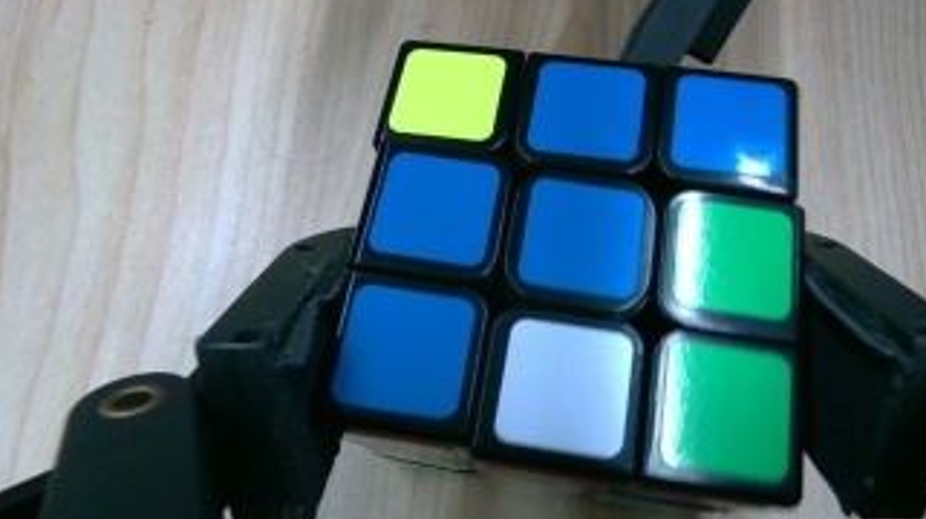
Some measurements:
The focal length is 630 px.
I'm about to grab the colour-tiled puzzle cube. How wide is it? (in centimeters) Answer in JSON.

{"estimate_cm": 5.1}

